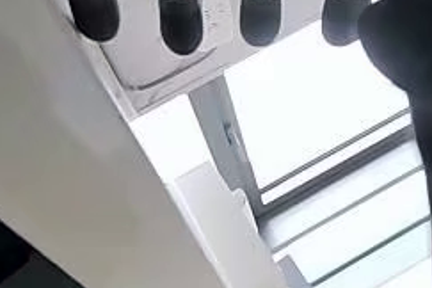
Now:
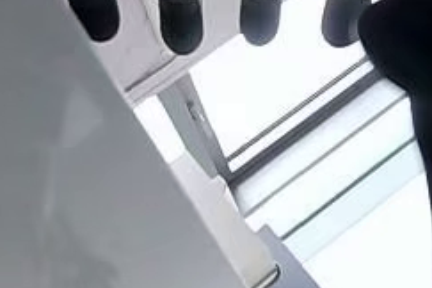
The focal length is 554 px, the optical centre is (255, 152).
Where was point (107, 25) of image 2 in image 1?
on the gripper
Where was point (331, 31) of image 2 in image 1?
on the gripper
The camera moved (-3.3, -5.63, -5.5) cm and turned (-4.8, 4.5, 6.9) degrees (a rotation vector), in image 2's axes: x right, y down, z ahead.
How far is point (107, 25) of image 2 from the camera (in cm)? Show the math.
In image 1: it moves with the camera, so can't triangulate
Estimated depth ≈ 16.5 cm
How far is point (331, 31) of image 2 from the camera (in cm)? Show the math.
In image 1: it moves with the camera, so can't triangulate
Estimated depth ≈ 16.1 cm
